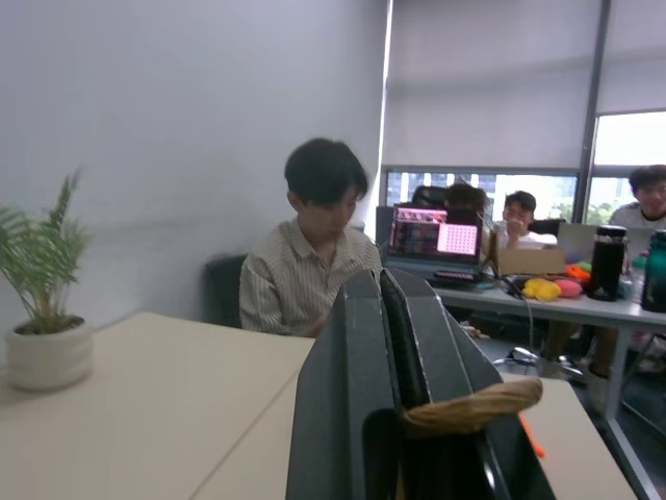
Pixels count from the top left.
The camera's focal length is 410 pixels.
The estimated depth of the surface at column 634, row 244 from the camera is 49.6 in.
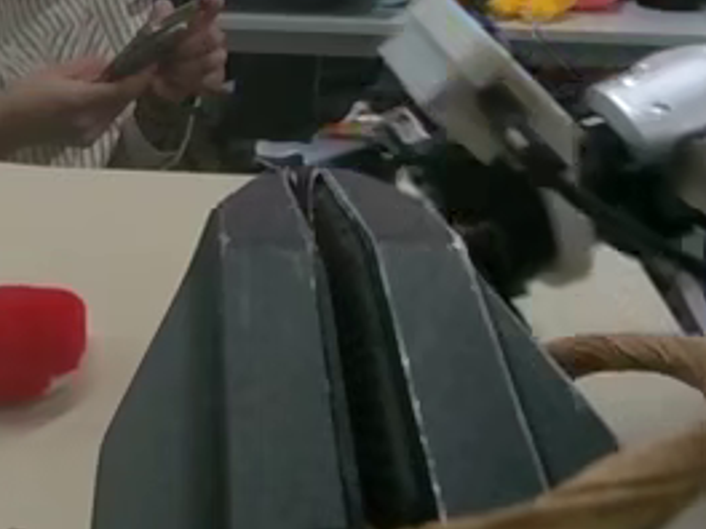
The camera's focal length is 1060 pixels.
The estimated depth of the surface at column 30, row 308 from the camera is 19.0 in.
